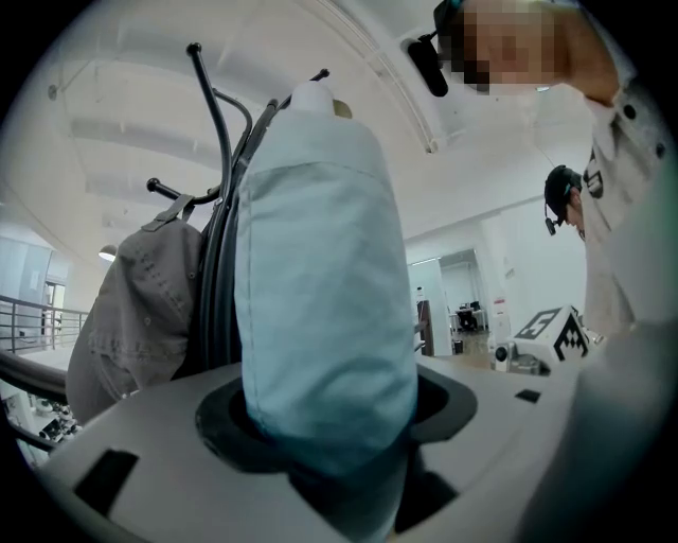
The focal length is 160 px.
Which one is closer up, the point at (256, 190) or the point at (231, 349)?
point at (256, 190)
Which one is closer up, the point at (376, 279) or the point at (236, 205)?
point at (376, 279)
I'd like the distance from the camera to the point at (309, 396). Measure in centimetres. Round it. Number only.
5
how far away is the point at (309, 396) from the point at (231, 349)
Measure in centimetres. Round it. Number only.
16
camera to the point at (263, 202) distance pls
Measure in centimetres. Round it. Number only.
6
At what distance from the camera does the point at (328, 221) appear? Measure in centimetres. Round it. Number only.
6
